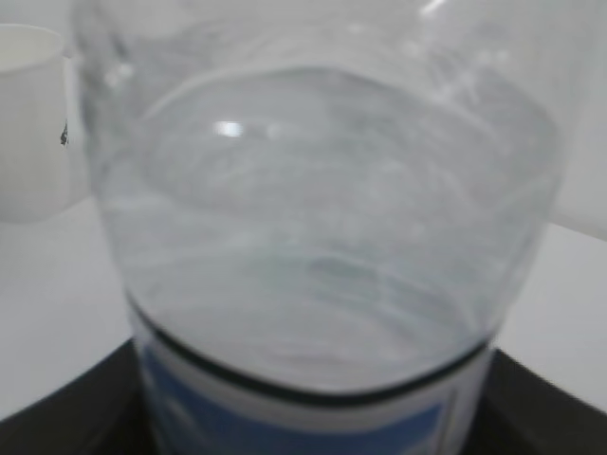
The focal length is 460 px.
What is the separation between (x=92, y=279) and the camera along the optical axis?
0.979ft

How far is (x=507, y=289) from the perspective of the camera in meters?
0.32

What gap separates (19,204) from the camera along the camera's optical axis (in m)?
0.32

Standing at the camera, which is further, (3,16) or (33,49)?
(3,16)

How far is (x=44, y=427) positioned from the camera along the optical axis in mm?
63

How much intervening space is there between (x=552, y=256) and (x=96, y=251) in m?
0.34

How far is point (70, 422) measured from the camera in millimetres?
65

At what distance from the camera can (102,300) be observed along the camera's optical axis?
0.934ft

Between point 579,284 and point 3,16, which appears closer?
point 579,284

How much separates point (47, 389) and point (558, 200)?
15.52 inches

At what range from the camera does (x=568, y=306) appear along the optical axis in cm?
31.8

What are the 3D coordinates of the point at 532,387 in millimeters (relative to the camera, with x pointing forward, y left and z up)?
(74, -36, -28)

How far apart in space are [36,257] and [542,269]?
13.95 inches

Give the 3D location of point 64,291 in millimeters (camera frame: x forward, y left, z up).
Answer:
(288, 148, -50)

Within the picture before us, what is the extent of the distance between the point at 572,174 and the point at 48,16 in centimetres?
59.8

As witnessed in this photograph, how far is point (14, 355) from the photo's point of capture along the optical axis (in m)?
0.25

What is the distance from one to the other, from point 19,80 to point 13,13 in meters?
0.42

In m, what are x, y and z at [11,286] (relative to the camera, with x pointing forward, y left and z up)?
(0.287, 0.180, -0.047)

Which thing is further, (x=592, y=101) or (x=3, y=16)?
(x=3, y=16)

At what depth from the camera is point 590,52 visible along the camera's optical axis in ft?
1.10

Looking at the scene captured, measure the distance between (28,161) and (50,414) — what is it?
285mm
